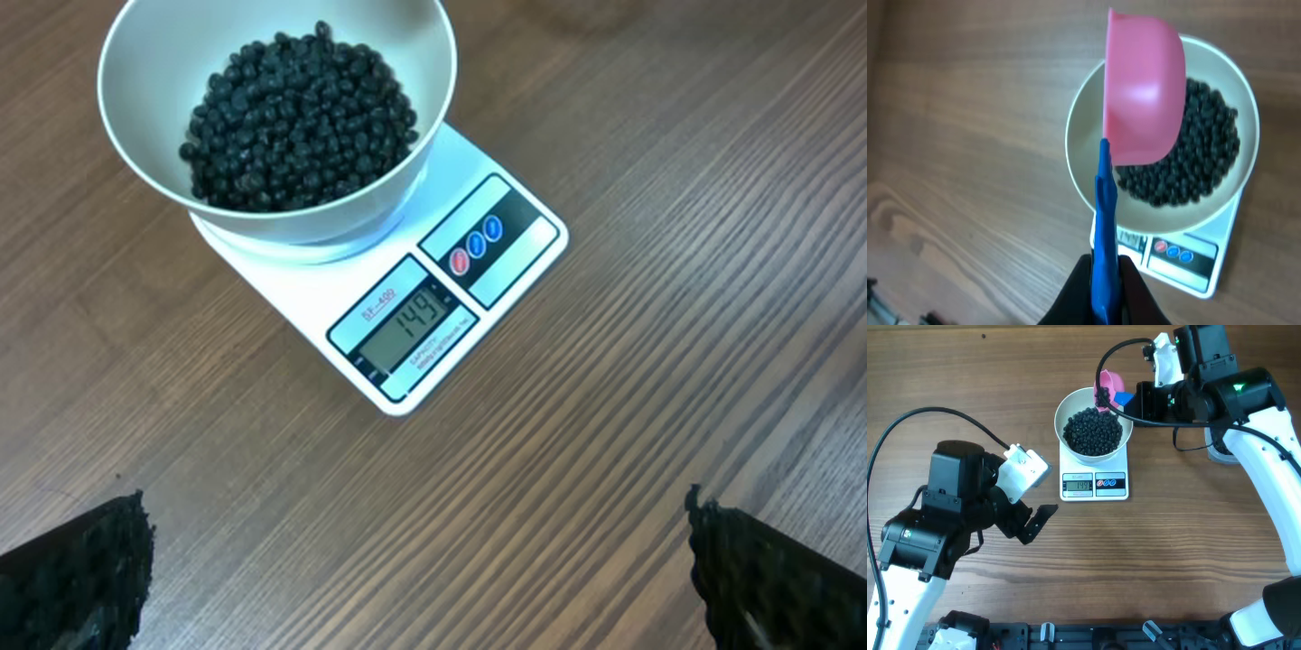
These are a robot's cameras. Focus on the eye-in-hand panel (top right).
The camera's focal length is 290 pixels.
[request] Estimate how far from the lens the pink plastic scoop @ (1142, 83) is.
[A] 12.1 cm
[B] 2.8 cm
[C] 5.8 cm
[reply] [A] 12.1 cm
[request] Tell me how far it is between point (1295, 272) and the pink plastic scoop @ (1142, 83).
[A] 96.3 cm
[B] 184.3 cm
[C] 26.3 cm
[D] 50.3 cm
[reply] [C] 26.3 cm
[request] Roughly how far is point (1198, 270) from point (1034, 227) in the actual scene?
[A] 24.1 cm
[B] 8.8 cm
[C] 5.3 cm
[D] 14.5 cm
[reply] [A] 24.1 cm
